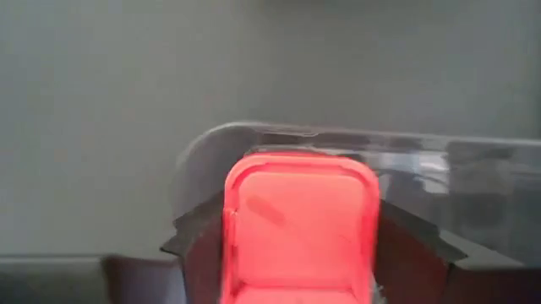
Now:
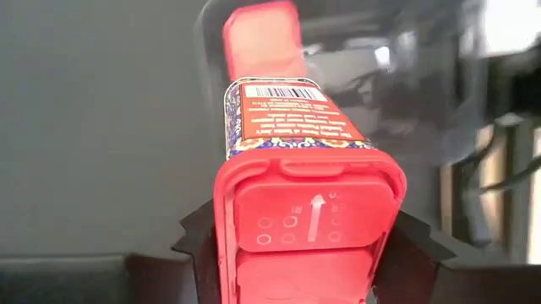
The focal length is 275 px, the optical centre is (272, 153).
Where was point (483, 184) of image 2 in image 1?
out of view
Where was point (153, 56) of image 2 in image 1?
[116, 152]
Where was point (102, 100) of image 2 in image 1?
[23, 202]
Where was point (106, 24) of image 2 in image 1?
[57, 95]
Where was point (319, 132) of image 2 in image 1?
moved
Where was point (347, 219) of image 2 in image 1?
moved
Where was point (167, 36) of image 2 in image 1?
[144, 129]
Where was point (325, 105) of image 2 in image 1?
moved
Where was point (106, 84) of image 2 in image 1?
[36, 180]
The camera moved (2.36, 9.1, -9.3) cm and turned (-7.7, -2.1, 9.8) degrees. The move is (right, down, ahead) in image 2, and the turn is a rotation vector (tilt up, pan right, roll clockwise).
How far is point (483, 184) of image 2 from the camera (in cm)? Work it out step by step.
Match in image 1: out of view, so can't triangulate
Estimated depth ≈ 27.6 cm
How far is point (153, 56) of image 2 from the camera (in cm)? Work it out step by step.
Match in image 1: (116, 152)
Lens distortion: small
With the camera's turn undone = (116, 152) rotated by (7.7, 2.1, -9.8) degrees = (128, 141)
Shift in y = 141 - 56 = 85 px
Pixels from centre = 141 - 153 = -12 px
Depth = (focal length × move down - pixels from centre × move ahead) / shift = (275 × 9.1 - (-12) × (-9.3)) / 85 = (2502.5 - 111.6) / 85 = 2390.9 / 85 = 28.1 cm
